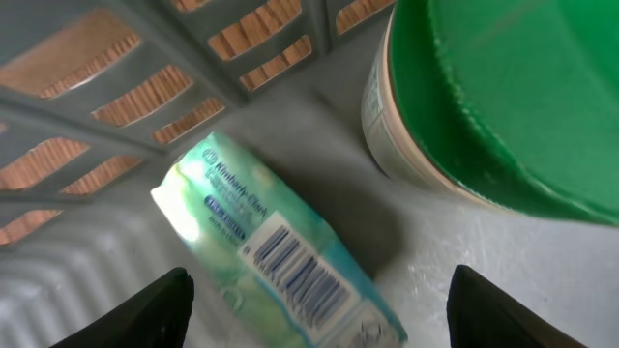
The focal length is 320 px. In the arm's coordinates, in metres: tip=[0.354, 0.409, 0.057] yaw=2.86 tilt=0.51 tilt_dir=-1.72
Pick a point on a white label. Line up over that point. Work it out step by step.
White label: at (319, 296)
Where the gripper would land: (307, 286)
Gap right in the image ~ 0.005 m
Gap up in the image ~ 0.001 m
Image right, in the arm's axes = (cos(yaw), sin(yaw)) = (cos(2.86), sin(2.86)) = (-0.961, 0.278)
Image up, in the arm's axes = (-sin(yaw), cos(yaw)) = (-0.278, -0.961)
Move = gap right * image right + gap up * image up = 0.005 * (-0.961, 0.278) + 0.001 * (-0.278, -0.961) = (-0.005, 0.000) m
Target = tip + move = (0.354, 0.409) + (-0.005, 0.000) = (0.349, 0.409) m
Distance to move = sqrt((-0.005)**2 + 0.000**2) = 0.005 m
Lined up before moving (within 0.02 m)? 0.005 < 0.02, so yes
